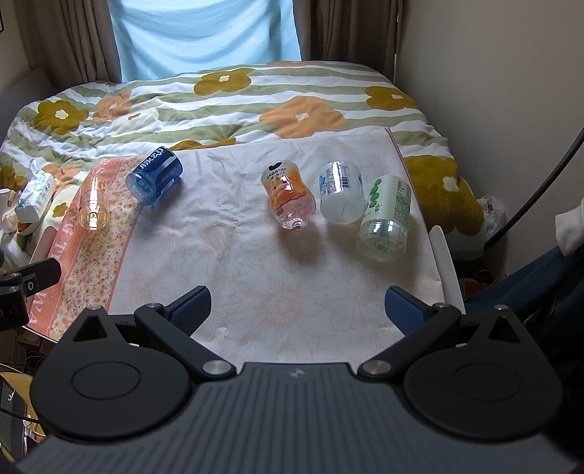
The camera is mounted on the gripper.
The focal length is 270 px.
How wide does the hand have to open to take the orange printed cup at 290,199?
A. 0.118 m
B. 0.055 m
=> B
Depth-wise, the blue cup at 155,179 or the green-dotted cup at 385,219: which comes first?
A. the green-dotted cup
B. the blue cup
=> A
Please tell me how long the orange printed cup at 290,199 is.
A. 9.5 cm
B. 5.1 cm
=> A
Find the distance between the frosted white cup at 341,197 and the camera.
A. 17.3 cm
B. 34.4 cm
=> B
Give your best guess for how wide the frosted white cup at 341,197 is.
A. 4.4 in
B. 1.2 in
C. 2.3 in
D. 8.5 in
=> C
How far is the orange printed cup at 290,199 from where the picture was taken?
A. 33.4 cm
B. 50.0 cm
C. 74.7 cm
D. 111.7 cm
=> A
